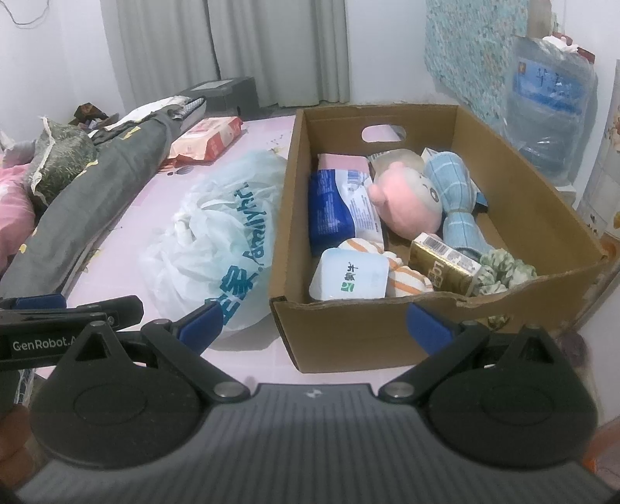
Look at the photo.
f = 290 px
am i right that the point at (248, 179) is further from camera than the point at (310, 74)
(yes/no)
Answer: no
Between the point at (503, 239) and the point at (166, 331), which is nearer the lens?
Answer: the point at (166, 331)
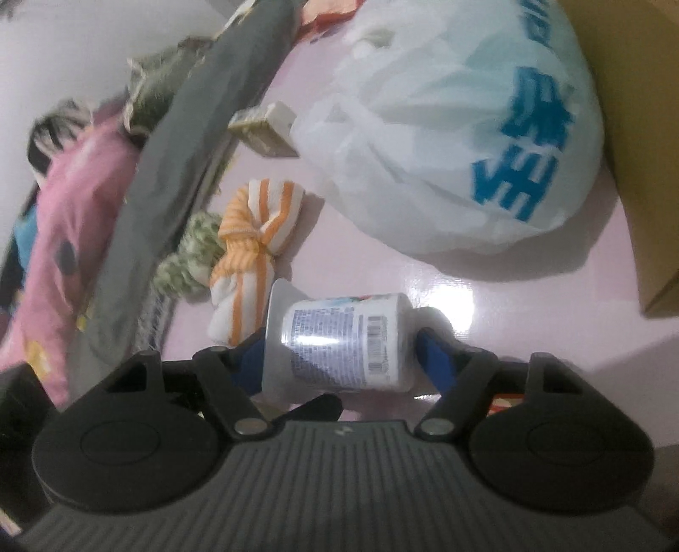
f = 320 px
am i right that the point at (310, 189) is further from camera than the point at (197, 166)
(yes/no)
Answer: no
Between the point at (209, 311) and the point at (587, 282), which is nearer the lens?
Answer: the point at (587, 282)
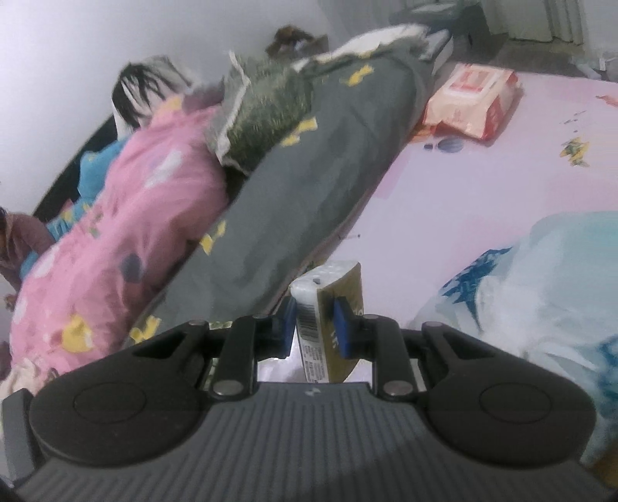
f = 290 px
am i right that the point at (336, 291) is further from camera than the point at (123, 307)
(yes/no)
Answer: no
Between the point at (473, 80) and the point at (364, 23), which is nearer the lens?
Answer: the point at (473, 80)
